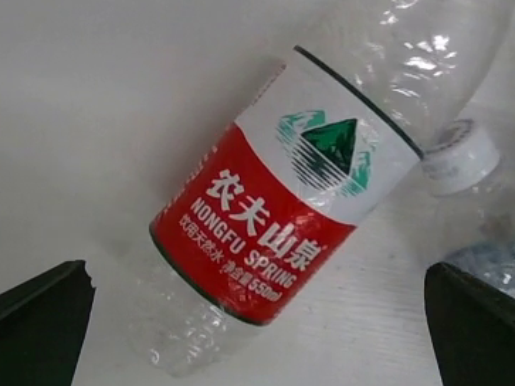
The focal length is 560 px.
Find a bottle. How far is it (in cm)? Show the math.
Location: (395, 61)
Endpoints: (286, 62), (413, 166)
Span in pixels = √((413 - 286)² + (166 - 62)²) = 164 px
Real span ≈ 5.9 cm
Distance from the camera = focal length · real span / span in pixels = 560 · 5.9 / 164 = 20.1 cm
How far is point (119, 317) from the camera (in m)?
0.265
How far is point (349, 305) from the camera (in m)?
0.275
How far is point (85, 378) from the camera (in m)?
0.273
